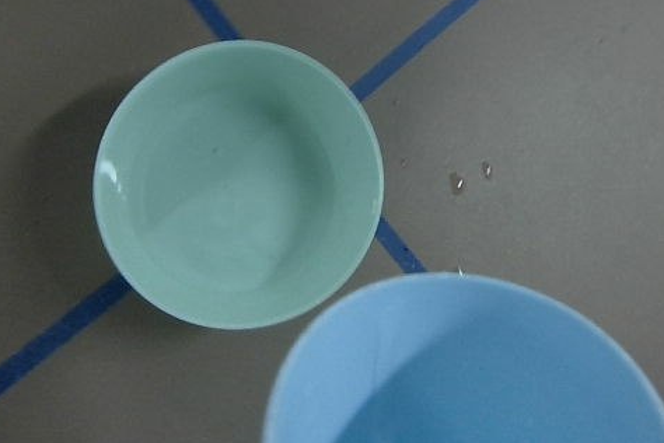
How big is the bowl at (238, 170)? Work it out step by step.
True size ~ 11.9 cm
Opposite edges: (96, 220), (379, 149)
Apparent size = sqrt((379 - 96)**2 + (220 - 149)**2) = 292 px
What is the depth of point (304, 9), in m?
0.340
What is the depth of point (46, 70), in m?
0.292
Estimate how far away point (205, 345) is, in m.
0.293
